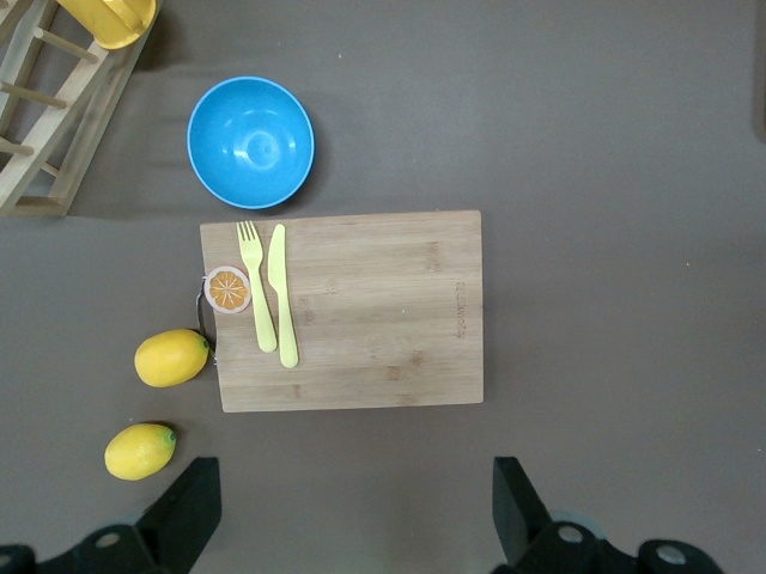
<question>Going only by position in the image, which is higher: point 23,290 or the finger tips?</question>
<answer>Point 23,290.</answer>
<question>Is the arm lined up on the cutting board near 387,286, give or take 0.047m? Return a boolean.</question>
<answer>True</answer>
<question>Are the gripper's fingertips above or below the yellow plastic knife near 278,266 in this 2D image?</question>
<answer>Below.</answer>
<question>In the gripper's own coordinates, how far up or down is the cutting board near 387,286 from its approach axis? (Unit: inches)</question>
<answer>Up 1.4in.</answer>
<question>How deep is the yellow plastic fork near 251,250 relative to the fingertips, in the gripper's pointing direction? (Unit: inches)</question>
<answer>Approximately 15.2in.</answer>
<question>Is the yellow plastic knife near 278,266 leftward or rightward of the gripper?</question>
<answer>Left.</answer>
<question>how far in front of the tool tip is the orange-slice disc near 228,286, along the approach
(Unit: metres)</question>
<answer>Approximately 0.393m.</answer>
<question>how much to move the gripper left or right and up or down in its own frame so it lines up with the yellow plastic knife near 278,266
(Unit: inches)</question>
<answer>Left 4.7in and up 2.3in.</answer>
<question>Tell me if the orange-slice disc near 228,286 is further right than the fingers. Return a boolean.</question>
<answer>False</answer>
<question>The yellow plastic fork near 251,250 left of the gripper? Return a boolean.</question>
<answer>True</answer>
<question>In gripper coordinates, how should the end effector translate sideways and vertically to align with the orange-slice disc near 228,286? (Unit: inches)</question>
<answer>Left 7.1in and up 1.4in.</answer>
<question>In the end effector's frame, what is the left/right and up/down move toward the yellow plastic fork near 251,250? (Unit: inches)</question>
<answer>Left 5.8in and up 3.0in.</answer>
